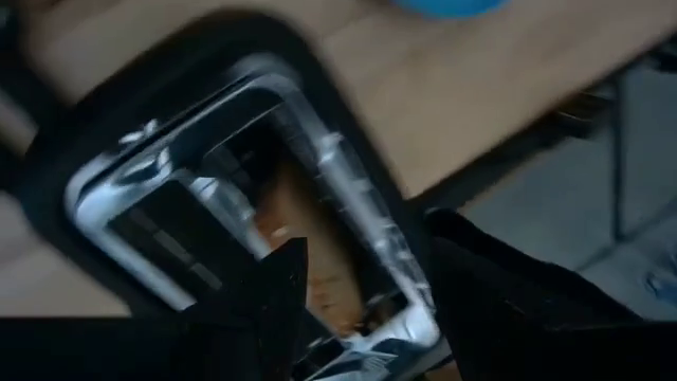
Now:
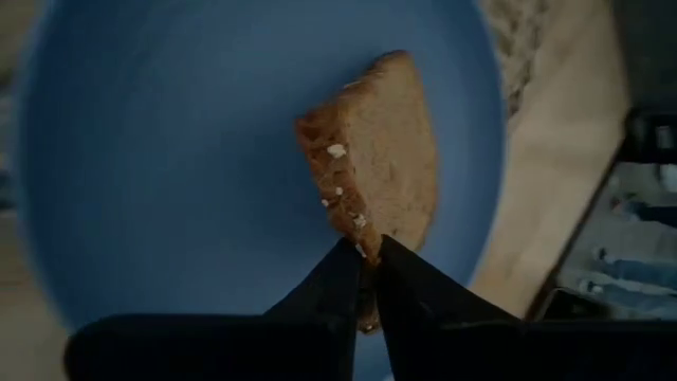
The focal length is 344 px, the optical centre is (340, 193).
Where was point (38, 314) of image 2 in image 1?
out of view
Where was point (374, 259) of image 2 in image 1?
on the gripper
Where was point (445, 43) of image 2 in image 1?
out of view
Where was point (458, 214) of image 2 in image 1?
out of view
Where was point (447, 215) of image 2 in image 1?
out of view
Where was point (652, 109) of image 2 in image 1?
out of view
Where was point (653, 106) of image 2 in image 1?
out of view
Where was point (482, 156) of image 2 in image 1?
out of view
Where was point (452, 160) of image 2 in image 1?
out of view
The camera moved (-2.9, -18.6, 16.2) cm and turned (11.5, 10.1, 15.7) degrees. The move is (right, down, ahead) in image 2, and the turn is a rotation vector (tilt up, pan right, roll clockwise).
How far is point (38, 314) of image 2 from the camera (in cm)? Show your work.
Same point in image 1: out of view, so can't triangulate
Depth by eye ~ 11.3 cm
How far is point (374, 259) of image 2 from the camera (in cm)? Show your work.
Same point in image 1: it moves with the camera, so can't triangulate
Depth by eye ~ 9.3 cm
